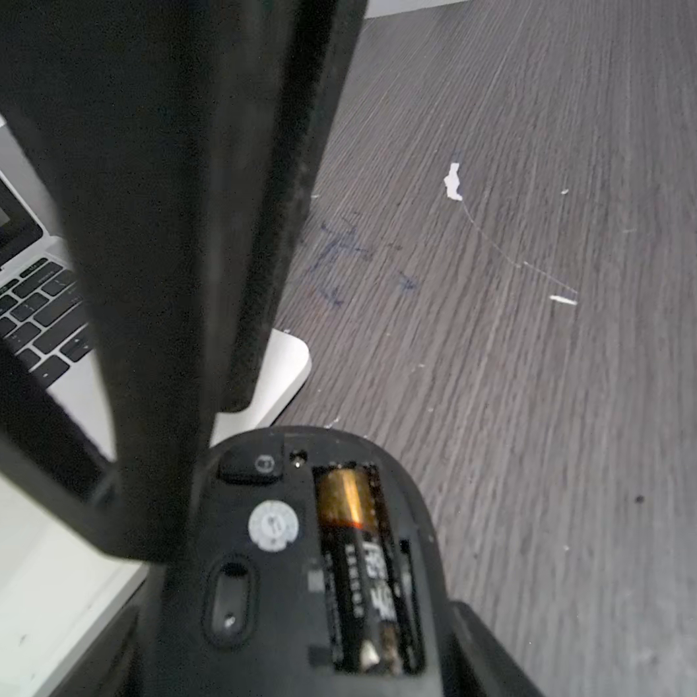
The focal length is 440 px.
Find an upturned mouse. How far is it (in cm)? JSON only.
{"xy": [278, 548], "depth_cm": 8.6}
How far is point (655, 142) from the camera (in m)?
0.20
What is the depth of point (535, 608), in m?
0.10
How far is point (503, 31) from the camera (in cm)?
32.8
